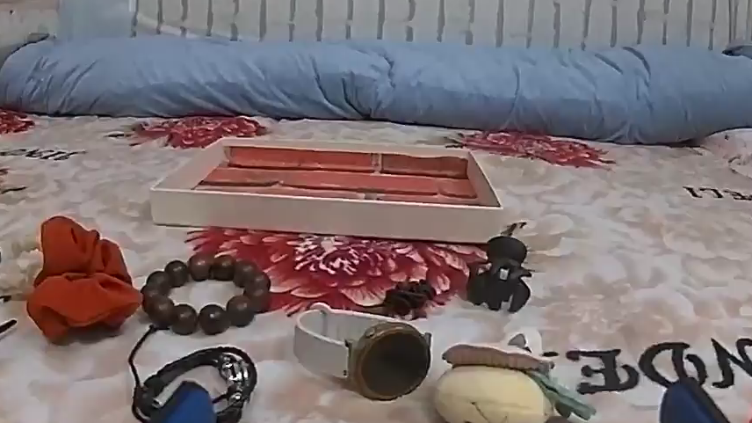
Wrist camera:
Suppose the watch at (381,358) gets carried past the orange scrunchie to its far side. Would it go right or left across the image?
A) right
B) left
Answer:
B
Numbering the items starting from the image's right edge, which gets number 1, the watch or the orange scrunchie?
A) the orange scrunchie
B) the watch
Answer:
B
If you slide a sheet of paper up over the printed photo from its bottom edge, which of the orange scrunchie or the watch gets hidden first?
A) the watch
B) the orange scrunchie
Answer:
A
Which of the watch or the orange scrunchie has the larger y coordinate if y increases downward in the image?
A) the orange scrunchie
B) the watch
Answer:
B
